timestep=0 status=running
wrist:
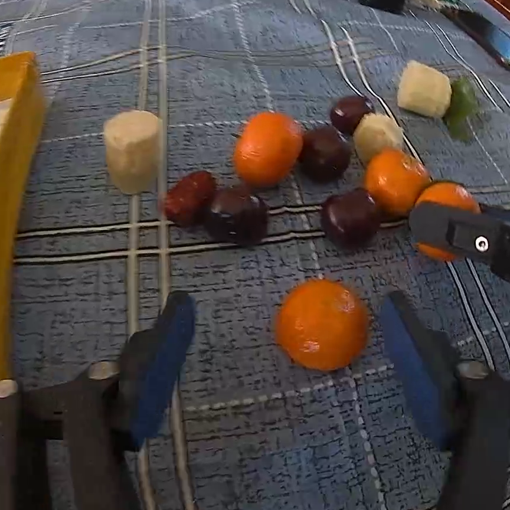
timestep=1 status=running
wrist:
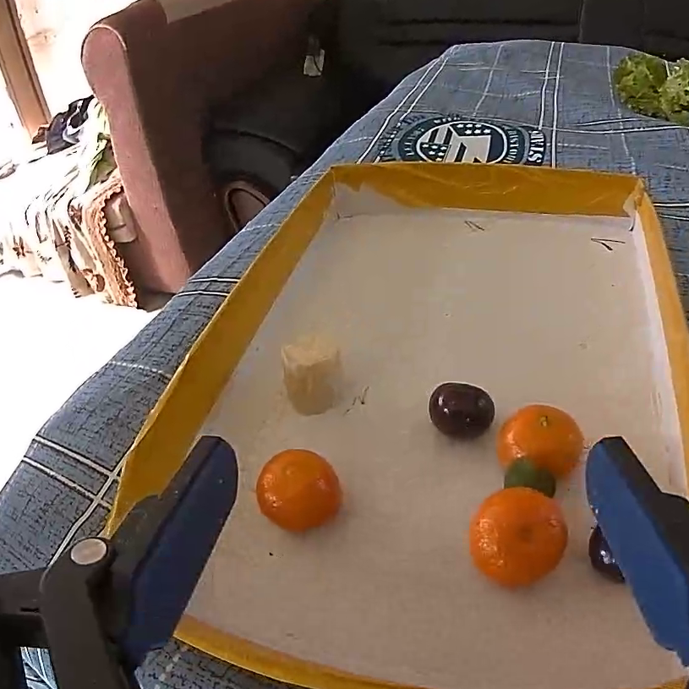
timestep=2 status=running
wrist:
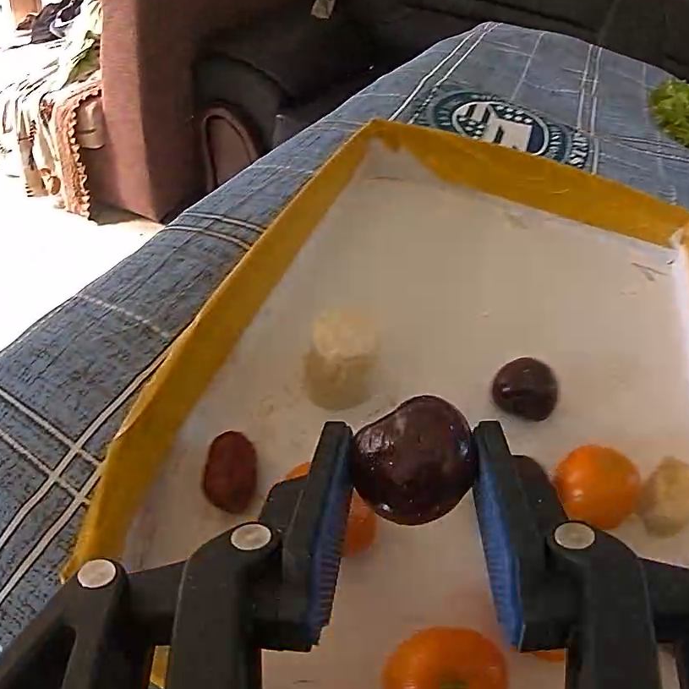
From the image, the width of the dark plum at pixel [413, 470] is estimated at three centimetres.
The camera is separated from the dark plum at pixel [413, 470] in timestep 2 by ten centimetres.
